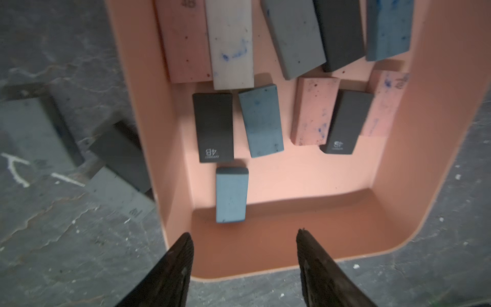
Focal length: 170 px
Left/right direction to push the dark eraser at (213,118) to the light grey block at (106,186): left.
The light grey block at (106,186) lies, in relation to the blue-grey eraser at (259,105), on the left side of it in the image.
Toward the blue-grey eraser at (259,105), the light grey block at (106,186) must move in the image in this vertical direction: up.
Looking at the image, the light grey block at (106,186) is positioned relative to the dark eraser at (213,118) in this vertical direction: down.
